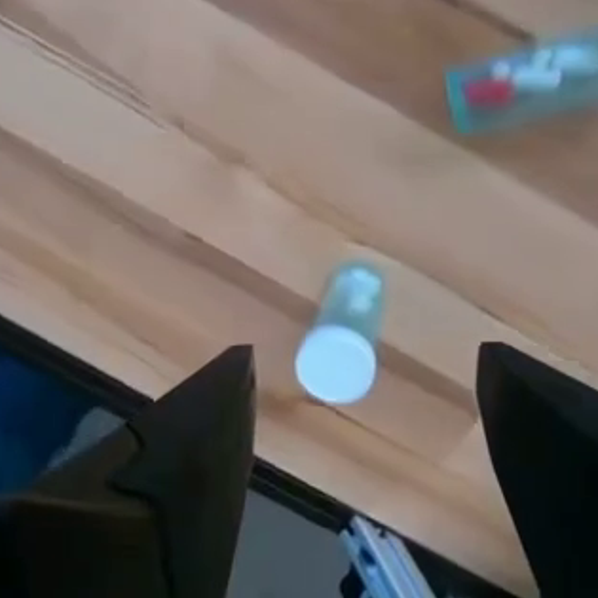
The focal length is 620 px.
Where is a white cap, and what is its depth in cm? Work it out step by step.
Position in the image: (336, 357)
Opposite edges: (299, 352), (373, 377)
Size in the image = sqrt((373 - 299)^2 + (377 - 352)^2) = 78 px
Real size: about 2.6 cm
Distance from the camera = focal length * real size / size in the image = 620 * 2.6 / 78 = 20.7 cm
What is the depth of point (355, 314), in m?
0.220
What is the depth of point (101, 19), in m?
0.232
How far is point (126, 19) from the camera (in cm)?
23.0
